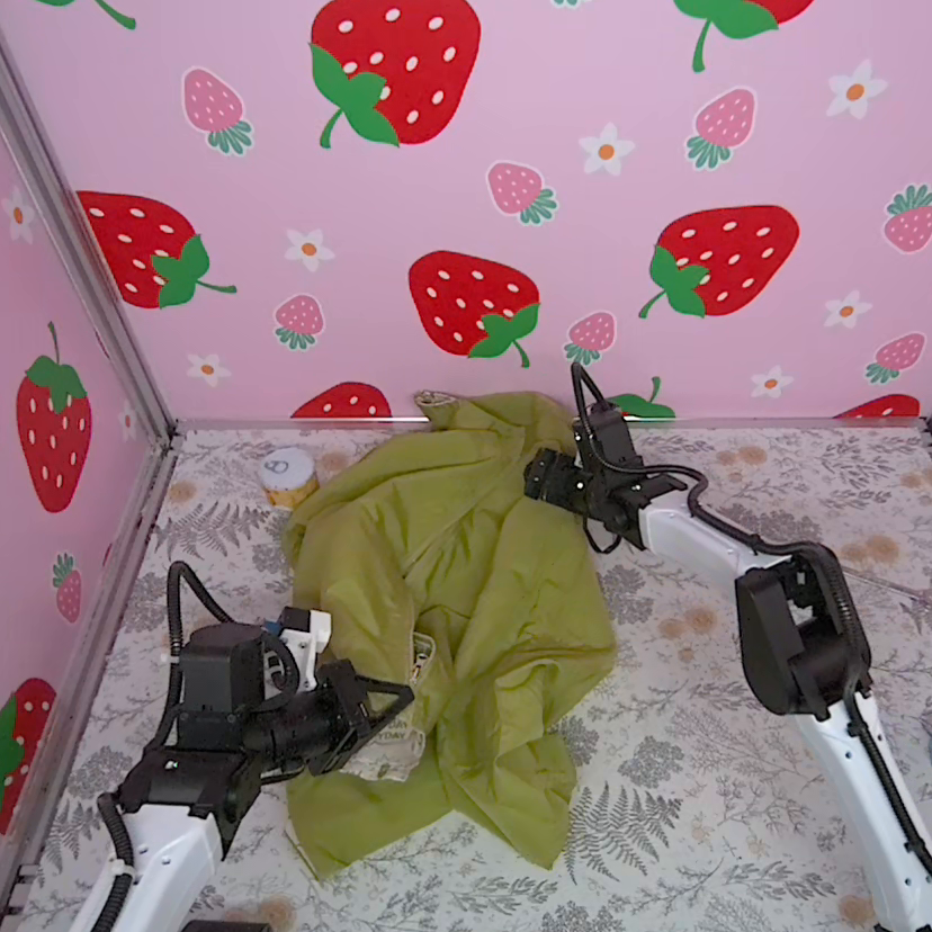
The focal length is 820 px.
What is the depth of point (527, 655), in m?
0.964
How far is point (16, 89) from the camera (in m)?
0.870
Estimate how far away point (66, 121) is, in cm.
91.9
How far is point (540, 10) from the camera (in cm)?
84.3
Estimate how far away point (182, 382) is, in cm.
120.7
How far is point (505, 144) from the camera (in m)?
0.954
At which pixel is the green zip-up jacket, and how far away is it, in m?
(446, 553), 1.052 m
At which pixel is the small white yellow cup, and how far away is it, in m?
(286, 475), 1.112 m
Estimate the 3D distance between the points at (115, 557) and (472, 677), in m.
0.557
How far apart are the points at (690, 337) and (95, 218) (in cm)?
78.6
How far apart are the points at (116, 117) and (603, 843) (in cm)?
95.4
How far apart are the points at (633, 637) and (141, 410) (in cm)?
78.6
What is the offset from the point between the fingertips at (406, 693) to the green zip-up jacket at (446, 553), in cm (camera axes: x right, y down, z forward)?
1.9, -12.2, 24.9
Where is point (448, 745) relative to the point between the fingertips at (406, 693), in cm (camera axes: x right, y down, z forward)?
3.5, 7.3, 7.7
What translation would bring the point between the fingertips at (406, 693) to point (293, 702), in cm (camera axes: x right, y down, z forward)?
-8.6, -1.4, -9.3
